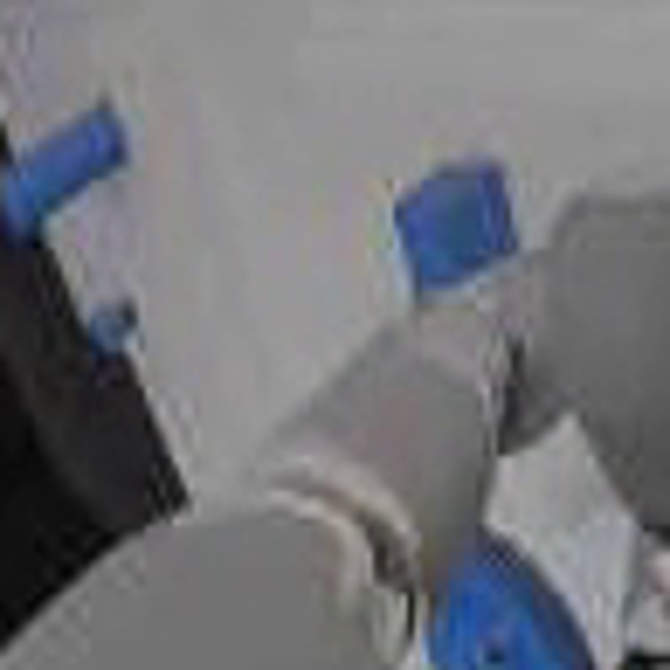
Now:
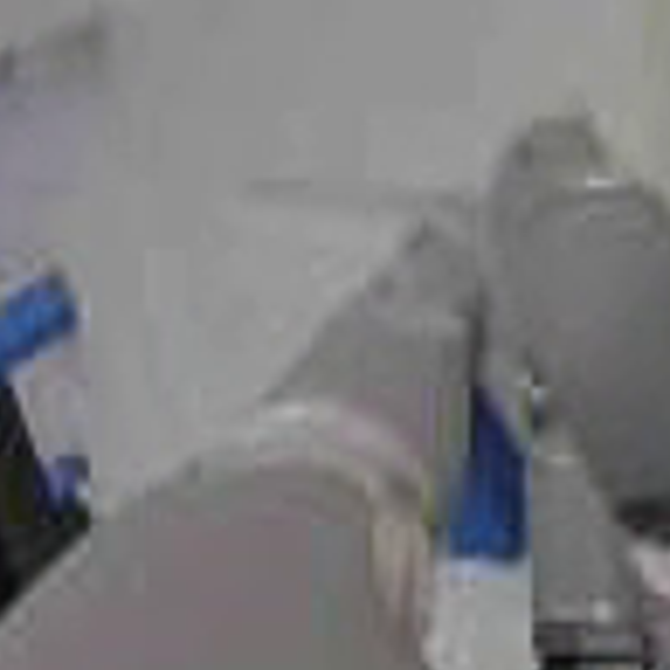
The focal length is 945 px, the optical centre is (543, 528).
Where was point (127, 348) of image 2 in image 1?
[182, 179]
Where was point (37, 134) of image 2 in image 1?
out of view
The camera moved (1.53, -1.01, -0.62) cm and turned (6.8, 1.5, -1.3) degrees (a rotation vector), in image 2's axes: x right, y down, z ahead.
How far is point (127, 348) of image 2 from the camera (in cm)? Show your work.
In image 1: (182, 179)
Lens distortion: too large to triangulate
Estimated depth: about 27.7 cm
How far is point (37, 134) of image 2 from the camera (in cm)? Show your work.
In image 1: out of view, so can't triangulate
Estimated depth: about 26.1 cm
